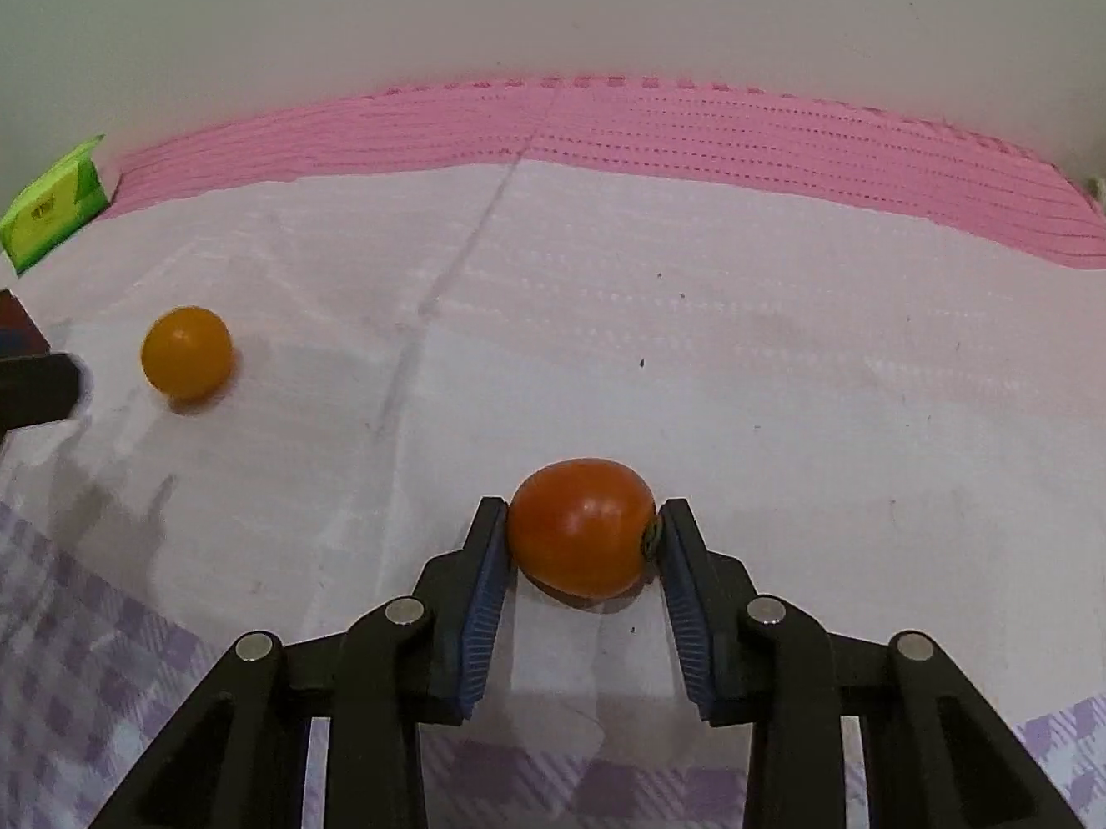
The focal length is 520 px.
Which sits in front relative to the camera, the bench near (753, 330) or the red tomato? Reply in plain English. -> Between the bench and the red tomato, the one more in the foreground is the red tomato.
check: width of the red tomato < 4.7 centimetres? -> Yes.
